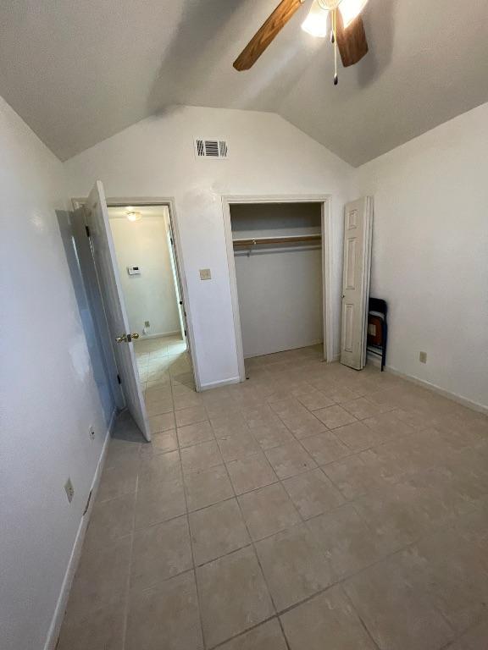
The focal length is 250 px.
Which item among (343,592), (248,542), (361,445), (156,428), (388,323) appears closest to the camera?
(343,592)

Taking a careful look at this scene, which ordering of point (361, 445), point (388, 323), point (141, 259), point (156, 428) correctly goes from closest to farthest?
1. point (361, 445)
2. point (156, 428)
3. point (388, 323)
4. point (141, 259)

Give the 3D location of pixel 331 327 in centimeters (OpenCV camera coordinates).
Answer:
(114, 4, 326)

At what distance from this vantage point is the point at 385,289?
2.82m

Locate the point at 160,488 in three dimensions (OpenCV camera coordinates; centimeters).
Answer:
(-56, 109, 166)

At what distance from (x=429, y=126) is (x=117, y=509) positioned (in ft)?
12.1

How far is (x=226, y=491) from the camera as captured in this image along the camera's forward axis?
1600 mm

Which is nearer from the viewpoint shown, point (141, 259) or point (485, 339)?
point (485, 339)

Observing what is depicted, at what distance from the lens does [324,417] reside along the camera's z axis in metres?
2.22

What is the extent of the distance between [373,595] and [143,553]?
3.56 feet

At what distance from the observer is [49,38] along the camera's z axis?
1.12 metres

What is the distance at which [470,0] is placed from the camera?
130cm

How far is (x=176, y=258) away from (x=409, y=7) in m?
2.29

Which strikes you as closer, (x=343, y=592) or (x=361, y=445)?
(x=343, y=592)

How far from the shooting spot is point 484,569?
1108mm

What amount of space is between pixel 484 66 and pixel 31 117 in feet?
9.17

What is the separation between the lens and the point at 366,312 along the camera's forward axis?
9.66ft

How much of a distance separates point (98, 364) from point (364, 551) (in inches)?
90.1

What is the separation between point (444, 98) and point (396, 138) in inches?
19.3

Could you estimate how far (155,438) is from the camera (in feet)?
7.07

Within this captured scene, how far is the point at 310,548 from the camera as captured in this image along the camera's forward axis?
1248 mm

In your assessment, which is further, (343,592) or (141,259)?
(141,259)

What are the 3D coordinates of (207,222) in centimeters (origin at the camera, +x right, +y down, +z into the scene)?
(-37, -104, 253)
